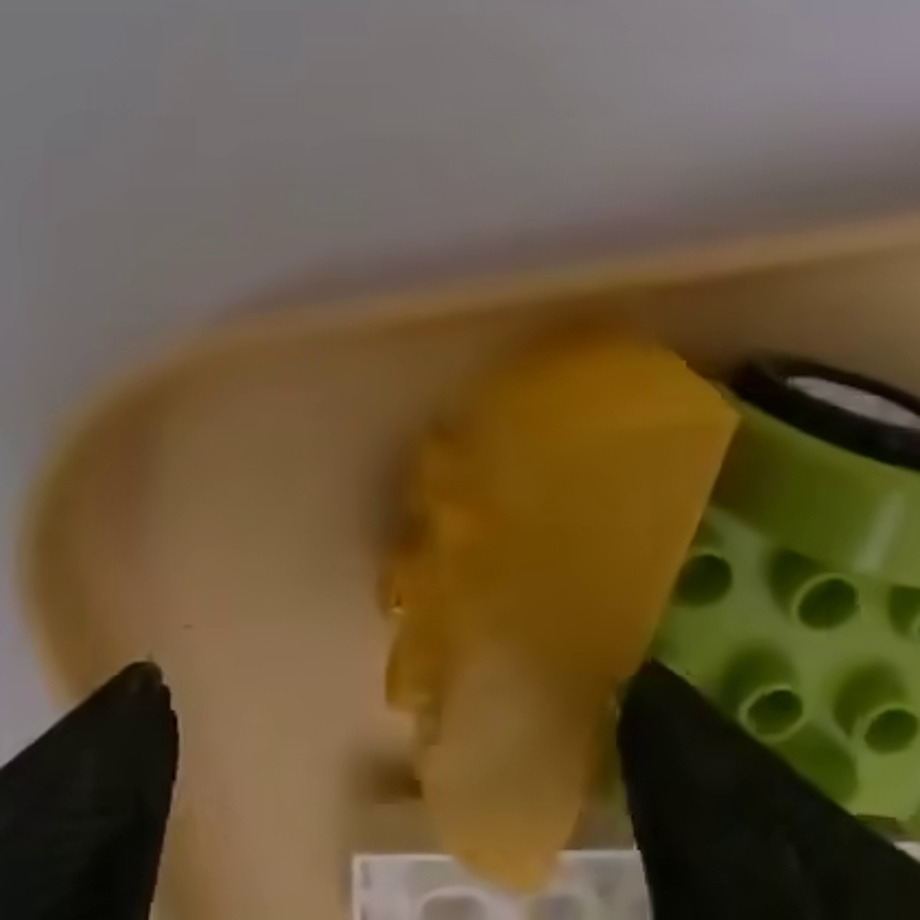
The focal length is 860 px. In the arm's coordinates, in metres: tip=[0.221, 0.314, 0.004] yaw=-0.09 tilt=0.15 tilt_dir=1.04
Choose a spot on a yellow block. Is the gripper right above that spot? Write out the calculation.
Yellow block: pixel (558, 569)
Where the gripper would land: (386, 636)
Offset right in the picture ≈ 0.018 m
Offset up in the picture ≈ 0.017 m
Picture right, in the arm's axes = (cos(yaw), sin(yaw)) = (cos(-0.09), sin(-0.09)) = (0.996, -0.090)
Picture up, in the arm's axes = (-sin(yaw), cos(yaw)) = (0.090, 0.996)
Move = offset right * picture right + offset up * picture up = 0.018 * (0.996, -0.090) + 0.017 * (0.090, 0.996) = (0.019, 0.015) m
Target = tip + move = (0.221, 0.314) + (0.019, 0.015) = (0.240, 0.329) m
Length of the move = sqrt(0.019^2 + 0.015^2) = 0.024 m
Lined up (within 0.02 m)? 0.024 >= 0.02, so no
